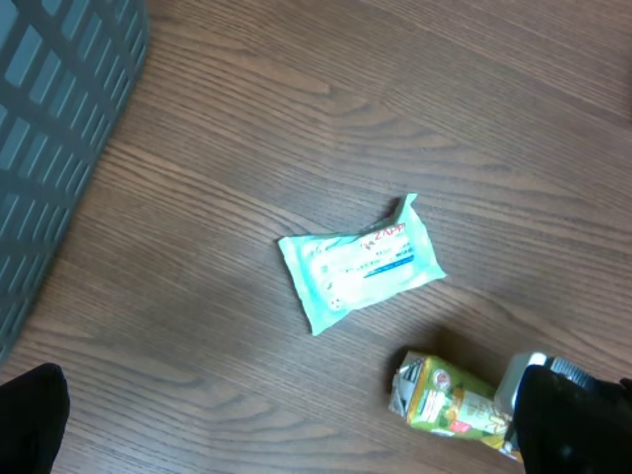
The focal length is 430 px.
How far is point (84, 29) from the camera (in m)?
0.24
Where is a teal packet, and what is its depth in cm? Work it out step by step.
Pixel: (352, 270)
Edge pixels: (296, 287), (428, 237)
Size in the image = √((428 - 296)² + (287 - 237)²) = 141 px
Actual size ≈ 12.3 cm
Distance = focal length × actual size / size in the image = 430 × 12.3 / 141 = 37.5 cm
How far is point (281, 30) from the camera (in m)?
0.39
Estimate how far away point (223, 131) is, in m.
0.38
